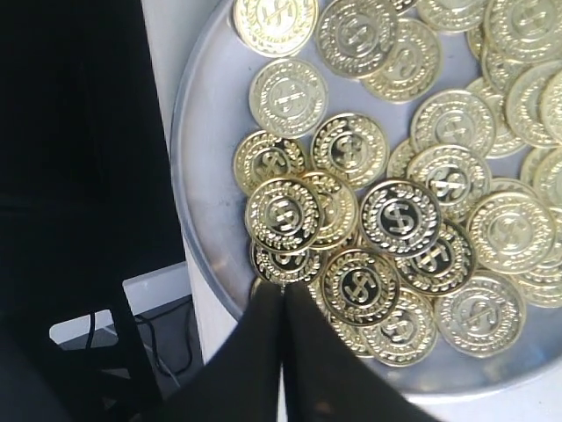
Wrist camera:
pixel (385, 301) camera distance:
18.6 cm
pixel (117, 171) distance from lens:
37.0 cm
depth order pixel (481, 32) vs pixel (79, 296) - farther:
Pixel (79, 296)
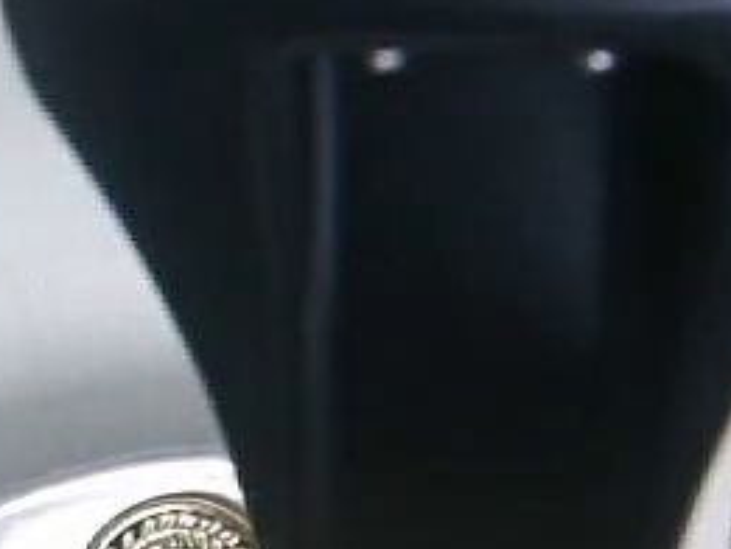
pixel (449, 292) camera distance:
7.4 cm
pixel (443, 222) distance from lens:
7.2 cm
